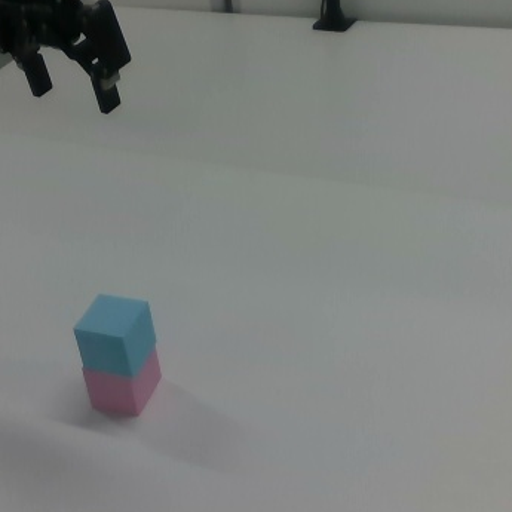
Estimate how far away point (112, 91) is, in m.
0.801
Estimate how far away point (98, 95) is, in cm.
80.3
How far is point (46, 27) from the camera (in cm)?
77.5
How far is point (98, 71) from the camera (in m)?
0.783
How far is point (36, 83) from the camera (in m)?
0.861
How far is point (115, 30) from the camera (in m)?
0.766
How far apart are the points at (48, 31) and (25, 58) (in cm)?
7.6
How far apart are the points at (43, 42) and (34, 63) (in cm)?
5.2
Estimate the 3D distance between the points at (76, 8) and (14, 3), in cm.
5.2
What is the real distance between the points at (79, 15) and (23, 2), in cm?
4.8
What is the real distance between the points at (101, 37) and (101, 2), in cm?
3.0
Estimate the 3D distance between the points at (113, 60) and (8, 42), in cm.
13.2
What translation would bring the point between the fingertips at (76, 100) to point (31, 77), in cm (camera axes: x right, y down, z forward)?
-4.3, -2.2, 0.8
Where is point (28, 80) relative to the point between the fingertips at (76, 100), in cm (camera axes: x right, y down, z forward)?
-4.7, -2.0, 1.0
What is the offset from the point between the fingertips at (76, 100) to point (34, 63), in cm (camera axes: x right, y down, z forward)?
-4.0, -3.6, 0.7
